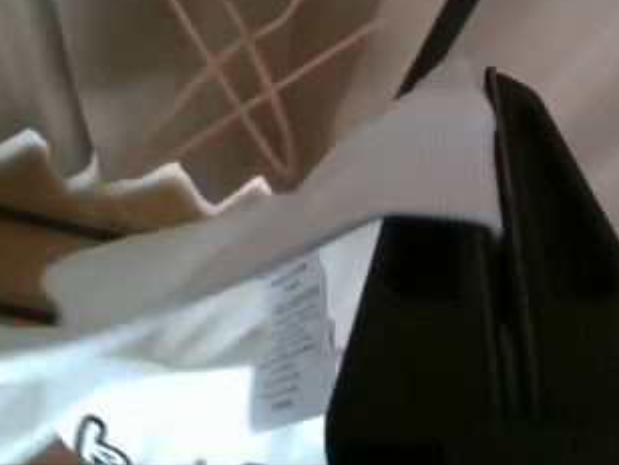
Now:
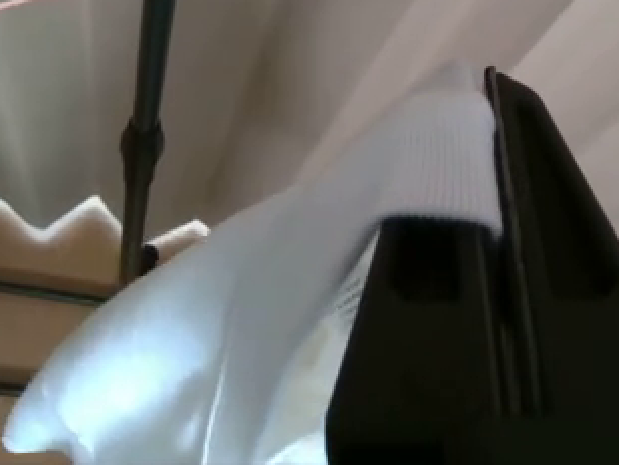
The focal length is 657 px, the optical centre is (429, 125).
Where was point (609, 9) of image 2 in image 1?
out of view
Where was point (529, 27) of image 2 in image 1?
out of view
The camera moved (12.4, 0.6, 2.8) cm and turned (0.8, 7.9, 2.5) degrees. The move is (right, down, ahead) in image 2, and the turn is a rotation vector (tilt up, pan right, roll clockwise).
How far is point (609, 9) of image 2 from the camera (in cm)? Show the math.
Same point in image 1: out of view, so can't triangulate
Depth ≈ 67.9 cm
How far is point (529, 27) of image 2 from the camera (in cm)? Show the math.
Same point in image 1: out of view, so can't triangulate
Depth ≈ 71.6 cm
